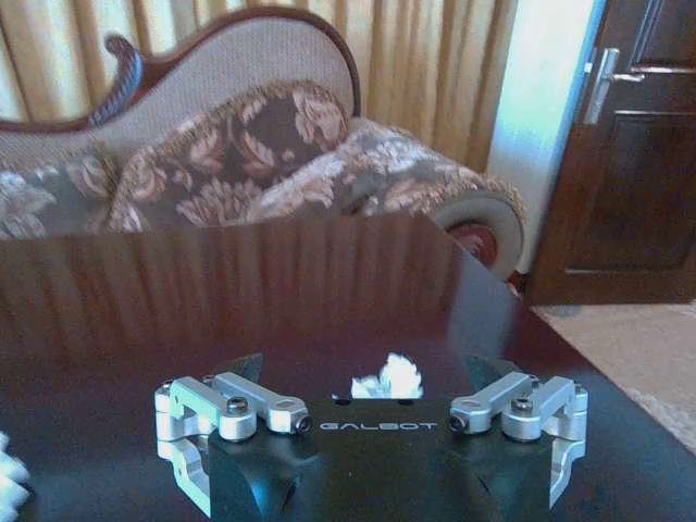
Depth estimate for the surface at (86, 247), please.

40.3 centimetres.

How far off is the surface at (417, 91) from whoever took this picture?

219.3 centimetres.

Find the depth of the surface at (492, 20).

214.2 centimetres.

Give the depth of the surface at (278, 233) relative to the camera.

45.9 centimetres.

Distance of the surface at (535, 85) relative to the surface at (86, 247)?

177.2 centimetres.

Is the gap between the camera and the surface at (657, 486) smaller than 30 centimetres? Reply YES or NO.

YES.

